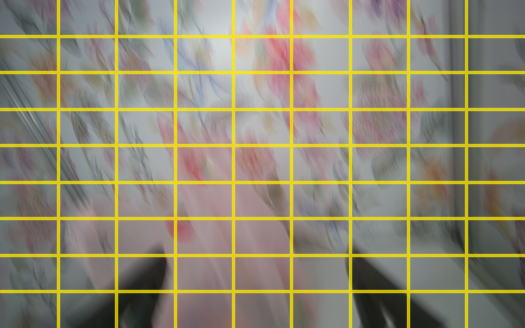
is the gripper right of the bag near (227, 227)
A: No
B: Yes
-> B
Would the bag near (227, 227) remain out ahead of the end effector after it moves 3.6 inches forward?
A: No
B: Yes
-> B
